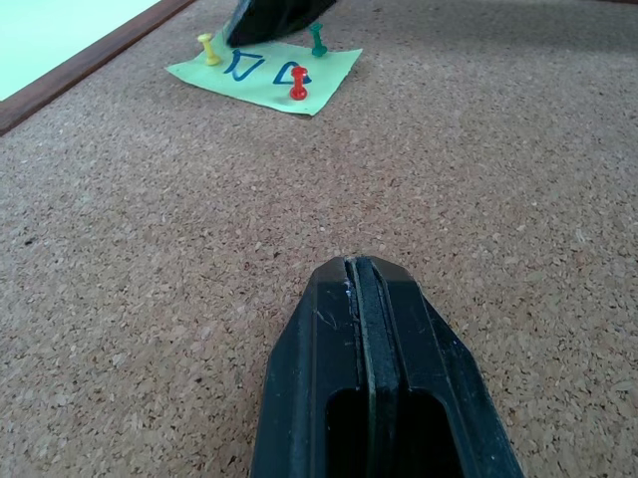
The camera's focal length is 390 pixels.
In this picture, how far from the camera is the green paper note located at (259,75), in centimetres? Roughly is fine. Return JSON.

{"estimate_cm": 18}

